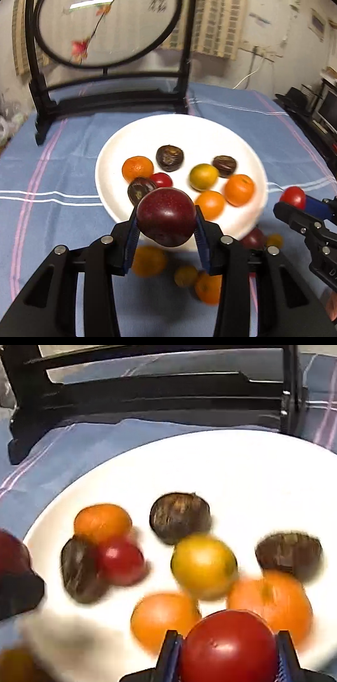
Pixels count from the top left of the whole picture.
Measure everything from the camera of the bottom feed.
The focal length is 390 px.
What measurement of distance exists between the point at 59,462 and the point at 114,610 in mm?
237

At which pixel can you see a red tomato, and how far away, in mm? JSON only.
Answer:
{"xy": [228, 661], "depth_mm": 99}

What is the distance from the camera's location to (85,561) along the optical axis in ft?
0.811

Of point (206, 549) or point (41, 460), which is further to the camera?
point (41, 460)

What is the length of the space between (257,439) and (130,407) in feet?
0.605

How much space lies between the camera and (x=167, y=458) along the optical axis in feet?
1.162

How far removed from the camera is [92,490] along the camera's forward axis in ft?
1.116

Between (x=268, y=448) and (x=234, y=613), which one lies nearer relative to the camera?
(x=234, y=613)

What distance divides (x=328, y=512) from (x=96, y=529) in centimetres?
16.5

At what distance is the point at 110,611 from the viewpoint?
0.824 feet

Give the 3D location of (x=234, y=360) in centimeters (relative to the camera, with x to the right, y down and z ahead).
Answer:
(9.5, -23.8, 56.6)

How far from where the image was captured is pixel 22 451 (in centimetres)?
48.9

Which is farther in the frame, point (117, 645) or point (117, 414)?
point (117, 414)

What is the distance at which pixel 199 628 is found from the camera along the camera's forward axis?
10.9cm

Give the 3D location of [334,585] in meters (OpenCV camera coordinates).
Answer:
(0.099, 0.043, 0.218)

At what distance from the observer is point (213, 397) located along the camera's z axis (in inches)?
15.90

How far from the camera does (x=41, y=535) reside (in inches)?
11.67
